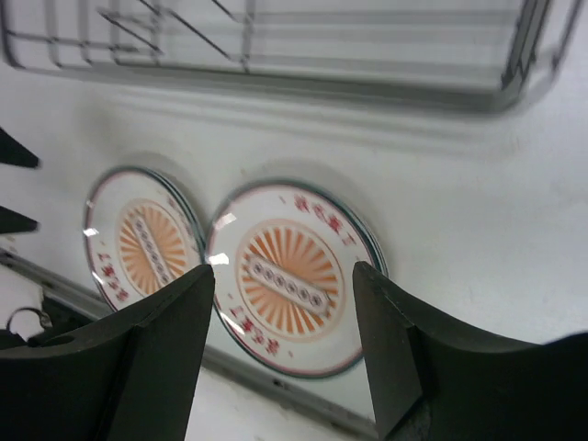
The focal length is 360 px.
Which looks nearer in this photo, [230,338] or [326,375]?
[326,375]

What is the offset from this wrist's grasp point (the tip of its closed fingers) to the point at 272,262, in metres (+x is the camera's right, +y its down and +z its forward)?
(-0.016, 0.016, 0.182)

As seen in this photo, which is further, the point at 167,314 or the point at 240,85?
the point at 240,85

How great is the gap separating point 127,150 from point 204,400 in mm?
311

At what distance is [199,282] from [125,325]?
43 mm

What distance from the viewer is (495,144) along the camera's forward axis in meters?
0.239

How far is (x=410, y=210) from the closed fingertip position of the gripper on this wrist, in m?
0.158

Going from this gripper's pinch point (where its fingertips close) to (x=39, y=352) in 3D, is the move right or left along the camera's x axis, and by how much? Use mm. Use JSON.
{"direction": "left", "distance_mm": 40}

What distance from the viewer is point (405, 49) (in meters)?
0.255

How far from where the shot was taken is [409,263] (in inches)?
11.13

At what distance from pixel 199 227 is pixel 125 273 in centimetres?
15.5

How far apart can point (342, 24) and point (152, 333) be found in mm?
266

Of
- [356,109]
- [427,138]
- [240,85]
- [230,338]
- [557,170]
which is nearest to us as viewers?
[557,170]

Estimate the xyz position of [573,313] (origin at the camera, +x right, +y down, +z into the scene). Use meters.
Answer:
(0.182, 0.059, 0.235)

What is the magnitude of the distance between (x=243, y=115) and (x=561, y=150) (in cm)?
24.6

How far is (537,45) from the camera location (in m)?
0.218

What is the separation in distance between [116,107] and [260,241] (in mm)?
244

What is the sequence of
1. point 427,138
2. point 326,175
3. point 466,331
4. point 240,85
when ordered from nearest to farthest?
1. point 466,331
2. point 427,138
3. point 326,175
4. point 240,85

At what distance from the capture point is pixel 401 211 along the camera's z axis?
278mm

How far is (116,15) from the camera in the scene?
385 mm

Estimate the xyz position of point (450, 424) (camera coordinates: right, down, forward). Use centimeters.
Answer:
(2.7, 3.5, 6.2)

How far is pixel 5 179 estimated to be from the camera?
581mm

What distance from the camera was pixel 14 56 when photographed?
19.58 inches

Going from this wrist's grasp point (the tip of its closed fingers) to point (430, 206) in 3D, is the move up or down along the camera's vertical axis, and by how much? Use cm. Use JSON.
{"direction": "up", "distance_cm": 3.2}

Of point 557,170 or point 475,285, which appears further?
point 475,285

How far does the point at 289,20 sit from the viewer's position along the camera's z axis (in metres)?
0.291

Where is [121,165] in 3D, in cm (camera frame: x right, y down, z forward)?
(-20.7, -6.8, 43.0)
